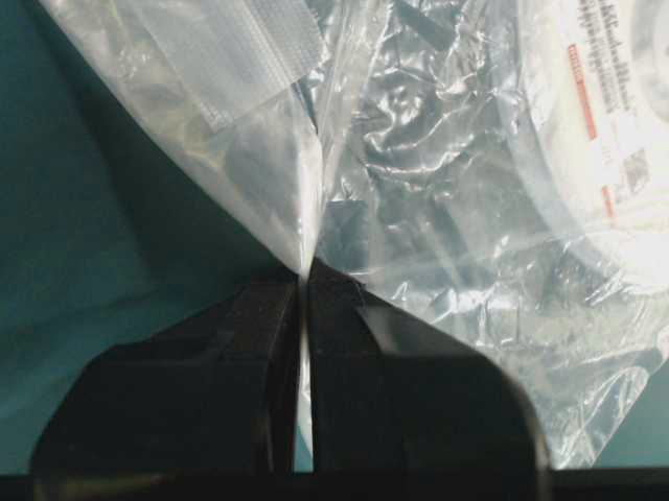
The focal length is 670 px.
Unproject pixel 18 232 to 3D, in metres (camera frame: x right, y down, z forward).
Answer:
(-0.058, -0.003, 0.126)

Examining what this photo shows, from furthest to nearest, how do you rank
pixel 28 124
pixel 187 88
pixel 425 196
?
pixel 425 196
pixel 187 88
pixel 28 124

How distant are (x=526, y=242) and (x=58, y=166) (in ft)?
0.430

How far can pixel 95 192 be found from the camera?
13.3 cm

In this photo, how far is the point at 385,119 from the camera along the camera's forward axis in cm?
17.3

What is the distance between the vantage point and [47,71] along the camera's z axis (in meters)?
0.126

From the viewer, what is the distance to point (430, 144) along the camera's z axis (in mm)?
178

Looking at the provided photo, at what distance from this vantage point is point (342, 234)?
0.175 meters

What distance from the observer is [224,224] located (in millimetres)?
149

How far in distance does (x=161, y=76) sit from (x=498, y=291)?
111 millimetres

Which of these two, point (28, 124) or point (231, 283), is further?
point (231, 283)

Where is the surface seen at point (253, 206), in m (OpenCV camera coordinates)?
(-0.016, -0.010, 0.159)

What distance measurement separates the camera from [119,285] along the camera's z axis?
0.137 meters

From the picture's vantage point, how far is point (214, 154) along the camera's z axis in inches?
6.11

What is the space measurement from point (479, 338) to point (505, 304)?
13 mm

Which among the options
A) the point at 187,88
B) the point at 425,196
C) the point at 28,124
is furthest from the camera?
the point at 425,196

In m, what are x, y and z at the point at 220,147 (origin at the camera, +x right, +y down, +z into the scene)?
(-0.024, -0.023, 0.155)

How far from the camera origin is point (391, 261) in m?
0.181

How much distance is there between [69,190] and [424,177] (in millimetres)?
92

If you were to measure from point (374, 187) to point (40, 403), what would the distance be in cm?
9.4

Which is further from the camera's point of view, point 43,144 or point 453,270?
point 453,270
